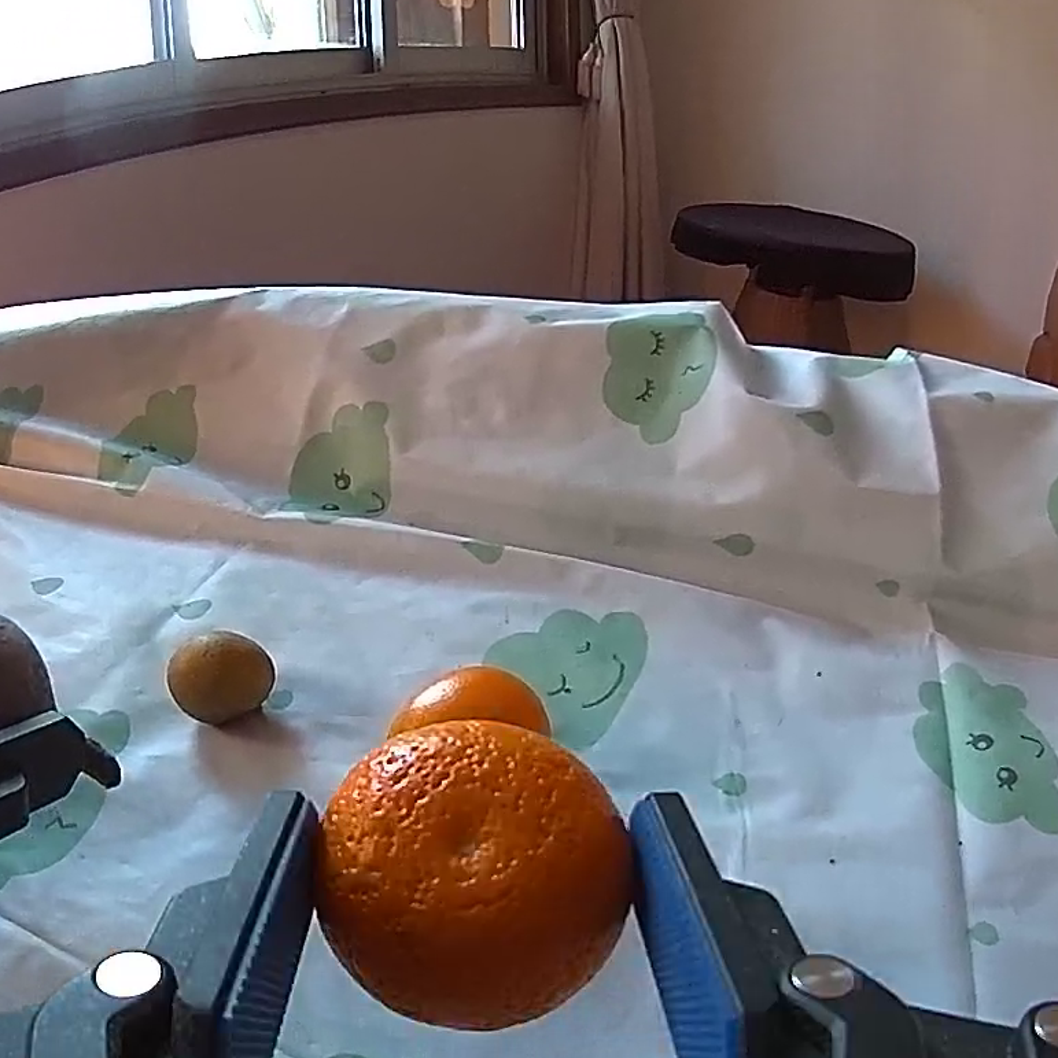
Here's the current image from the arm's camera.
[request] Please check if the large orange at (469, 866)'s width goes beyond 10 cm. Answer yes or no.
[reply] no
